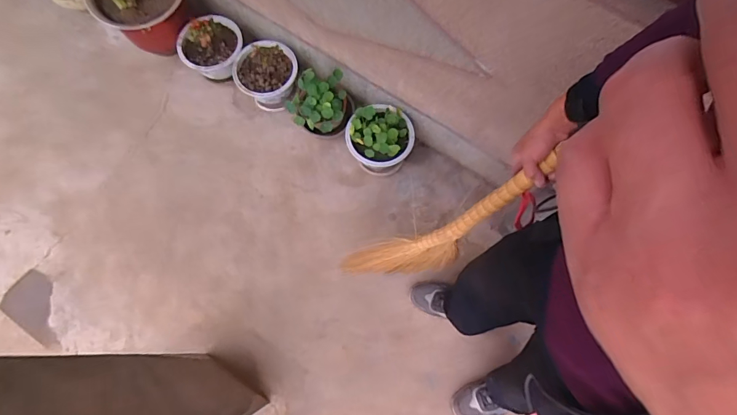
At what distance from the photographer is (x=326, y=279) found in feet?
4.372

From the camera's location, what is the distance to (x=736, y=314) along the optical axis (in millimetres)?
78

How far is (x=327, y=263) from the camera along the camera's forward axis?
135.1cm

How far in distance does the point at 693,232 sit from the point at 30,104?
6.404 ft

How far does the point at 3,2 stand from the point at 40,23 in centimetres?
16.6

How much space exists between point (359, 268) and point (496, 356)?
55.6 centimetres

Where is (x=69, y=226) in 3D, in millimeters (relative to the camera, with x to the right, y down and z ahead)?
(-984, 64, 1352)

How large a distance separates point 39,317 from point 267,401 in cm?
74.7

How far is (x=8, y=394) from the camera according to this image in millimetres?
474

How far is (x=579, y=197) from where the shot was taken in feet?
0.388

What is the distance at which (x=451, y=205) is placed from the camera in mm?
1451

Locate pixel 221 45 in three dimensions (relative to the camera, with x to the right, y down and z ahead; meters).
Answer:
(-0.518, -0.570, 1.452)

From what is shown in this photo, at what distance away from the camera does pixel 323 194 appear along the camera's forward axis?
4.656 feet

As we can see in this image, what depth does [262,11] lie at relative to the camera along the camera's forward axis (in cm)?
141.5

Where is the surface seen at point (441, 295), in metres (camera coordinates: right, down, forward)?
(0.229, 0.276, 1.295)

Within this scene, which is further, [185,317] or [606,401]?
[185,317]

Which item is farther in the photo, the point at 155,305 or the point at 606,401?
the point at 155,305

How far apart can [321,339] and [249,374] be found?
246 millimetres

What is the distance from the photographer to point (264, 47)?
1414mm

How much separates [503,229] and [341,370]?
2.270ft
